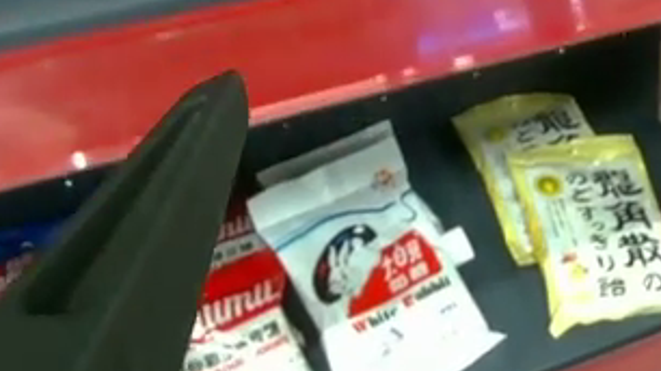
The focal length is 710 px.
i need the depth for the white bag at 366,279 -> about 23.2 in
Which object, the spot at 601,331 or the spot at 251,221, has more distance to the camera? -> the spot at 251,221
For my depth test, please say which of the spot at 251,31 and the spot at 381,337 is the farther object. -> the spot at 381,337
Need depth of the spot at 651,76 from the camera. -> about 28.7 in
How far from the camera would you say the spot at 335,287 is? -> about 23.0 in
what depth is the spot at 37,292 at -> about 3.5 in
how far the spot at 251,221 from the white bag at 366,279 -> about 5.2 in
